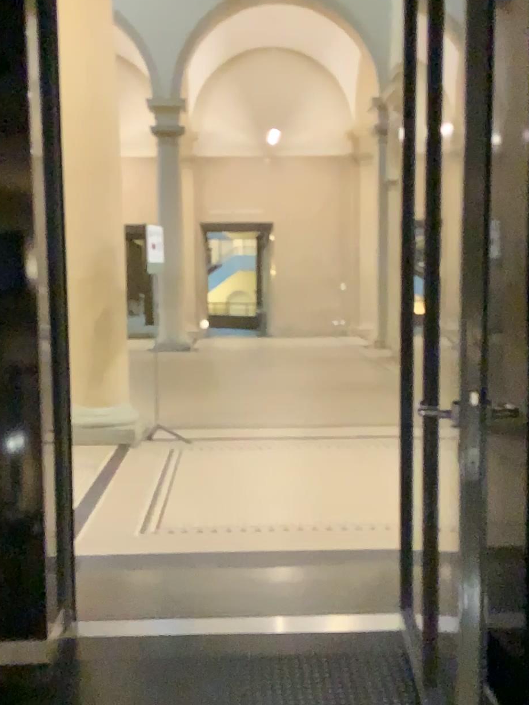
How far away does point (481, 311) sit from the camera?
2.14 m

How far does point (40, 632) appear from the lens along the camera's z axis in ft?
10.8

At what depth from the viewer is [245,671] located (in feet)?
10.5

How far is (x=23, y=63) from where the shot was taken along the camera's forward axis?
3.10m

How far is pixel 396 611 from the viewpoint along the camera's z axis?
353 cm

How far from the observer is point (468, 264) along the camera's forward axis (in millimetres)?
2096

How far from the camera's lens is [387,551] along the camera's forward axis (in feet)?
14.8

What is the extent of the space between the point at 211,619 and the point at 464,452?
187 centimetres

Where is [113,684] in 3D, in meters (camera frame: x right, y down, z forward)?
(-0.52, 1.14, 3.12)

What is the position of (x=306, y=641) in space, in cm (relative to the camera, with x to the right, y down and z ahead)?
(16, 109, 343)

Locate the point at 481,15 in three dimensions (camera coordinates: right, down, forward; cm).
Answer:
(50, -77, 209)

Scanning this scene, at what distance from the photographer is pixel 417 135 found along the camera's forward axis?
10.1 feet

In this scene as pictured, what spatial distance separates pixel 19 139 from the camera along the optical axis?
3124mm
